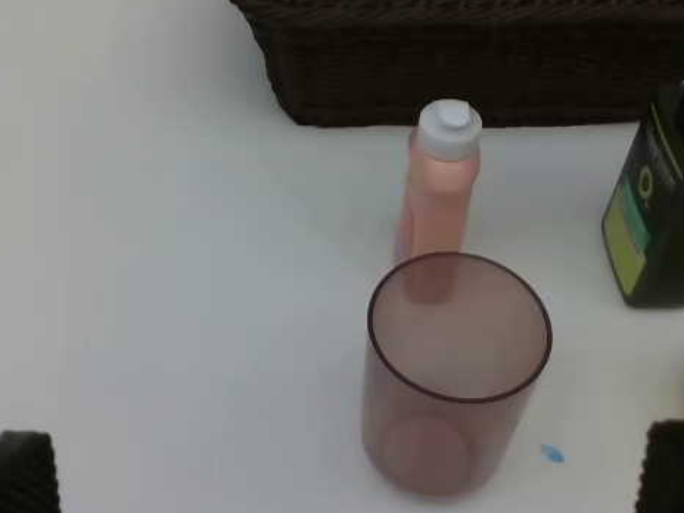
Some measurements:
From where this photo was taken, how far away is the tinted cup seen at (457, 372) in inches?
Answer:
14.8 in.
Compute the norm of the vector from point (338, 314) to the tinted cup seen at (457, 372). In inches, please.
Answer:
4.3 in.
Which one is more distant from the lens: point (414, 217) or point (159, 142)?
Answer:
Point (159, 142).
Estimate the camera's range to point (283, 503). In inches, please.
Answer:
15.9 in.
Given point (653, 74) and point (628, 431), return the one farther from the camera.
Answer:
Point (653, 74).
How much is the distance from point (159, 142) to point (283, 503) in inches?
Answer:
9.8 in.
